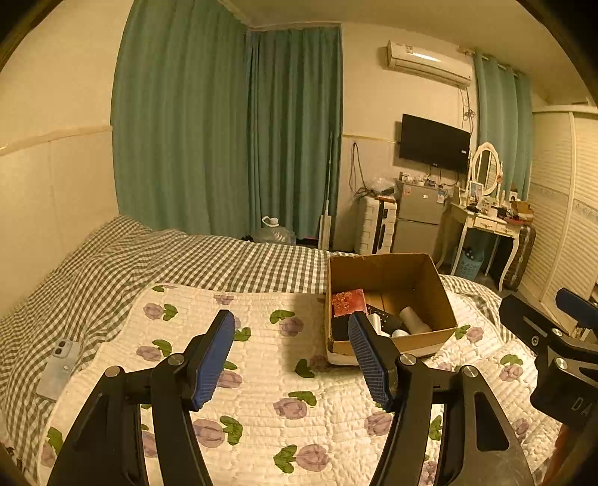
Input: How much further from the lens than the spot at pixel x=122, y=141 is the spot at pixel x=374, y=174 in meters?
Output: About 1.17 m.
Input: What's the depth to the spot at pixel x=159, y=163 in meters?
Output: About 1.11 m.
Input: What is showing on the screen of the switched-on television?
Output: Nothing; the screen is dark.
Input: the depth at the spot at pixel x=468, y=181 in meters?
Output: About 1.60 m.
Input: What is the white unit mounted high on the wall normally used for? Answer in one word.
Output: Cooling
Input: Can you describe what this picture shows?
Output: A gripper's black and blue jaws reach over a bed with a floral quilt and an open cardboard box on it, in a bedroom with green curtains, a TV and a vanity table.
